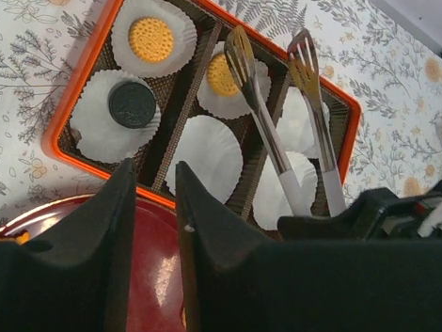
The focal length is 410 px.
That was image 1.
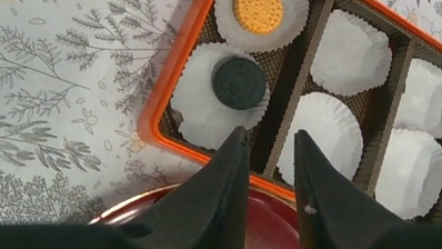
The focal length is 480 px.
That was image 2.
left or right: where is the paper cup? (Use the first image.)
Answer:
left
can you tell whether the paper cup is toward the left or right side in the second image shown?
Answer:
right
